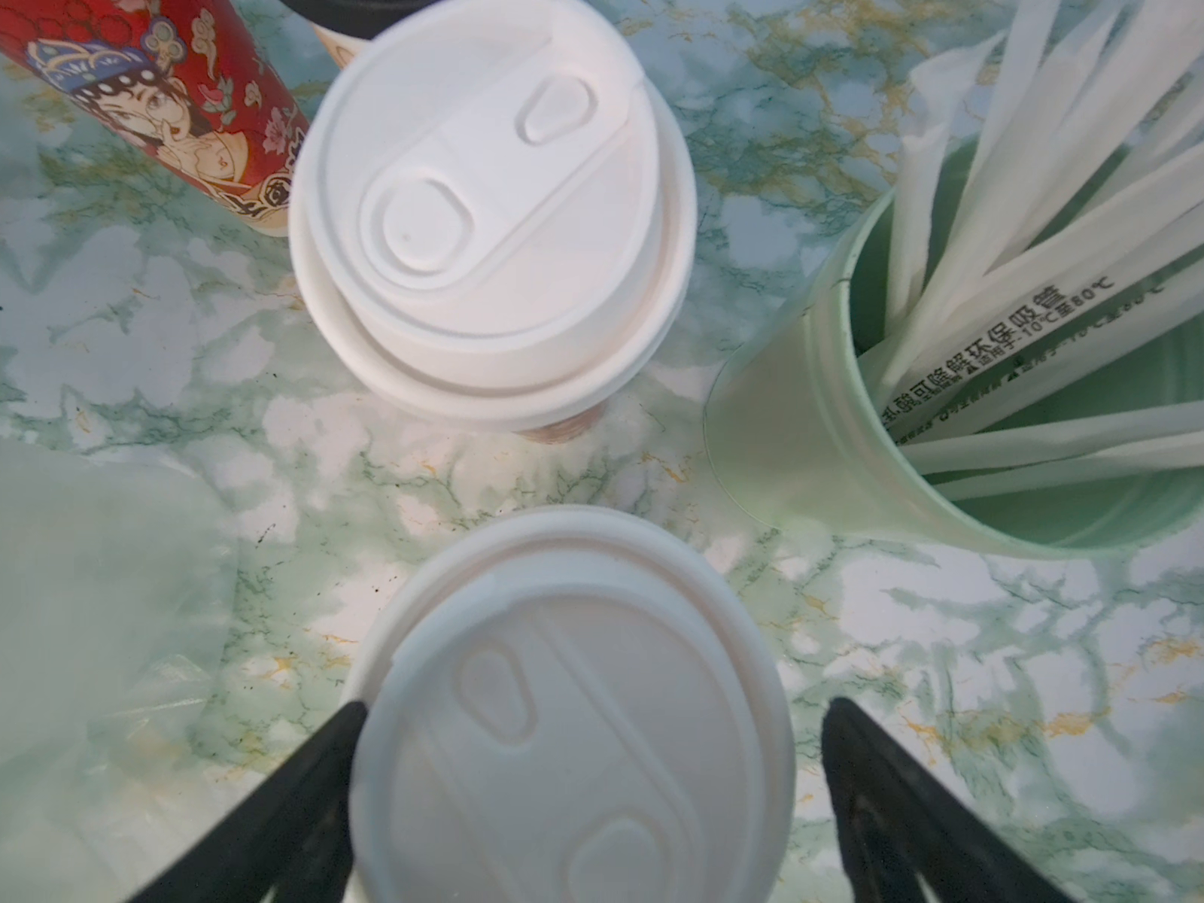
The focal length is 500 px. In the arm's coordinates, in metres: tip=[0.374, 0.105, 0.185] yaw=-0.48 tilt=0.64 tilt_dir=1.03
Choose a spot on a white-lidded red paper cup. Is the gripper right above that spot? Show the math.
White-lidded red paper cup: pixel (567, 788)
Going straight down, the gripper lands at: (586, 729)
Gap right in the image ≈ -0.003 m
Gap up in the image ≈ -0.005 m
Image right, in the arm's axes = (cos(yaw), sin(yaw)) = (cos(-0.48), sin(-0.48)) = (0.887, -0.462)
Image up, in the arm's axes = (-sin(yaw), cos(yaw)) = (0.462, 0.887)
Move = gap right * image right + gap up * image up = -0.003 * (0.887, -0.462) + (-0.005) * (0.462, 0.887) = (-0.005, -0.003) m
Target = tip + move = (0.374, 0.105) + (-0.005, -0.003) = (0.369, 0.102) m
Distance to move = sqrt((-0.005)^2 + (-0.003)^2) = 0.006 m
Lined up (within 0.02 m)? 0.006 < 0.02, so yes
